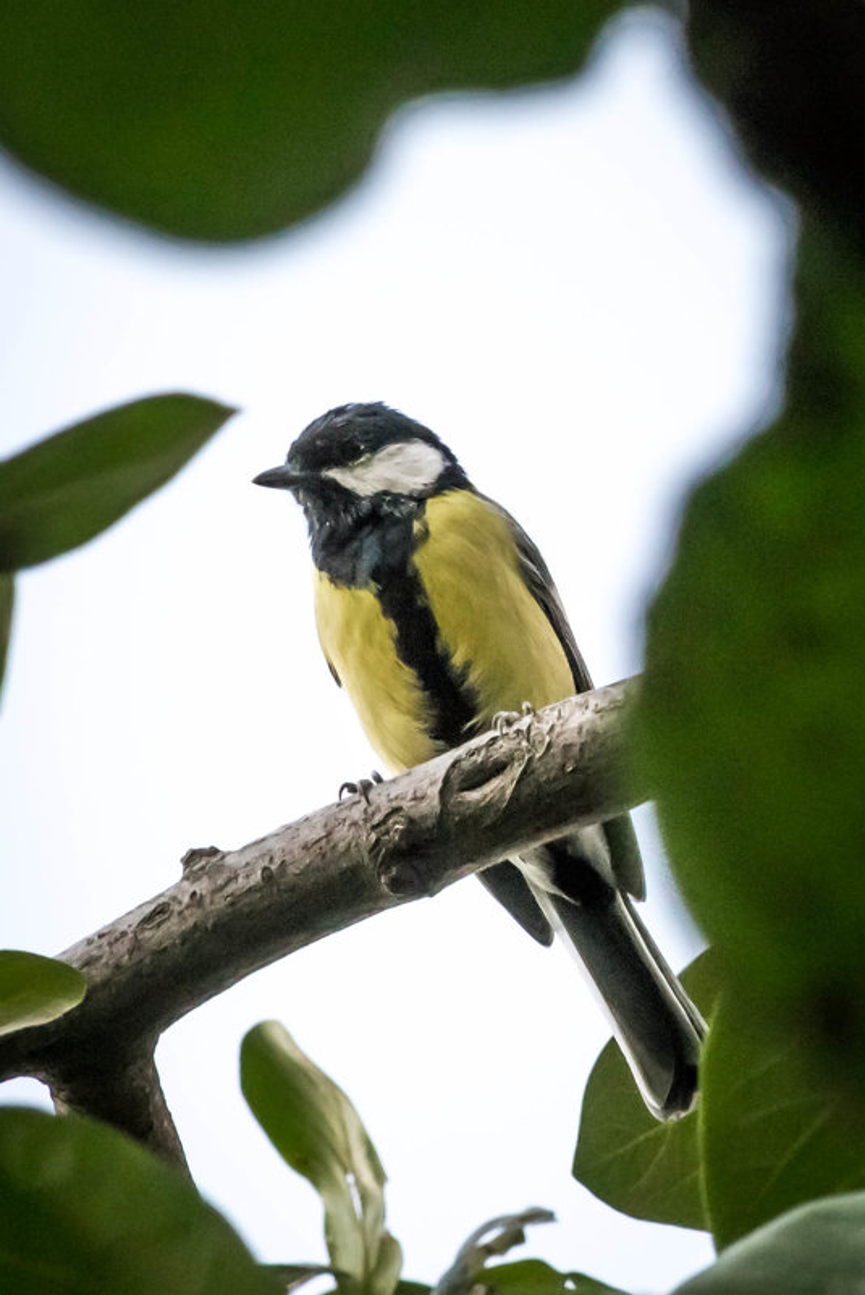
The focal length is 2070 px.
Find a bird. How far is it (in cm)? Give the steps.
Location: (463, 668)
Opposite edges: (332, 411), (691, 1109)
Span in the image = sqrt((691 - 332)^2 + (1109 - 411)^2) = 785 px
Actual span ≈ 13.2 cm
Distance from the camera = focal length * actual span / span in the image = 2070 * 13.2 / 785 = 34.8 cm
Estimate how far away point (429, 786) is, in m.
0.236
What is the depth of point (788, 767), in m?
0.137
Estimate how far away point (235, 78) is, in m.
0.136
